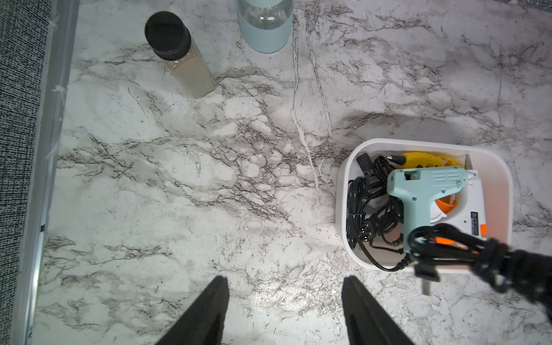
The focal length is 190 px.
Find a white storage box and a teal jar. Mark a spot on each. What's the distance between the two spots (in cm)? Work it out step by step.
White storage box: pixel (495, 175), depth ≈ 27.7 cm
Teal jar: pixel (265, 17), depth ≈ 24.8 cm
Offset in the image plane ≈ 37.9 cm
Depth offset = 27.7 - 24.8 = 2.9 cm
Total distance = √(offset in the image plane² + depth offset²) = √(37.9² + 2.9²) = 38.0 cm
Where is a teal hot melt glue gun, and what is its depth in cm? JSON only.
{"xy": [418, 186], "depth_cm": 24.8}
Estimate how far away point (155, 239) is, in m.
0.29
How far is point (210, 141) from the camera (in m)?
0.30
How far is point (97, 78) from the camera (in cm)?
29.2
